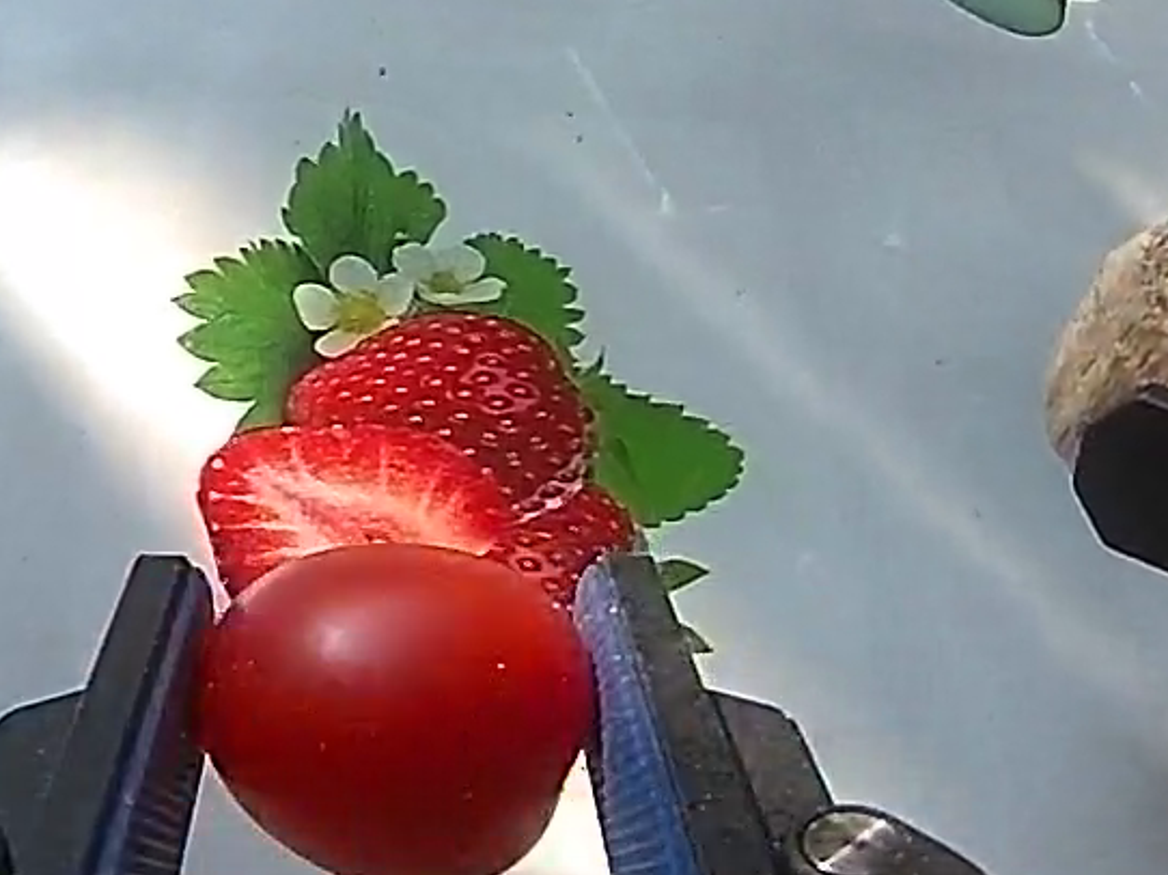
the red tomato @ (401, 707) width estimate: 3 cm.
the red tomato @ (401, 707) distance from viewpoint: 10 cm.
